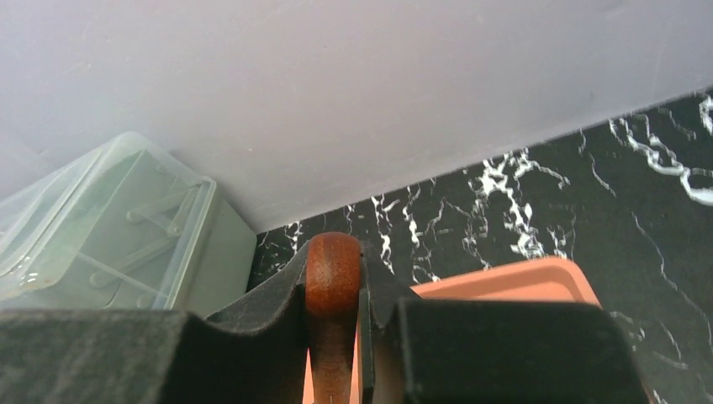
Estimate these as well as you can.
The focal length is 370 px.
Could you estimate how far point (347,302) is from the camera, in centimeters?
9.4 centimeters
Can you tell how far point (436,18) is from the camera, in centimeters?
31.0 centimeters
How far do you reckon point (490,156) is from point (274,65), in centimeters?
24.9 centimeters
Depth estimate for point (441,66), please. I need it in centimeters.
34.1 centimeters
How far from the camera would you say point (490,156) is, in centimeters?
40.6 centimeters
